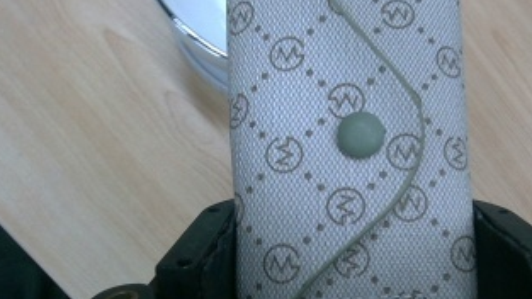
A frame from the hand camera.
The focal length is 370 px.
Q: In the real world, how wide is the snap button at (361, 135)?
A: 1 cm
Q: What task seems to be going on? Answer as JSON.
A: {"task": "gripping or handling a patterned case"}
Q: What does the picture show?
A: A pale grey patterned case with a green snap button sits between black gripper fingers above a light wooden surface, with a round silver object partly in view behind it.
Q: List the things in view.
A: A patterned case with a green button, a round silver object, black gripper fingers and a light wooden surface.
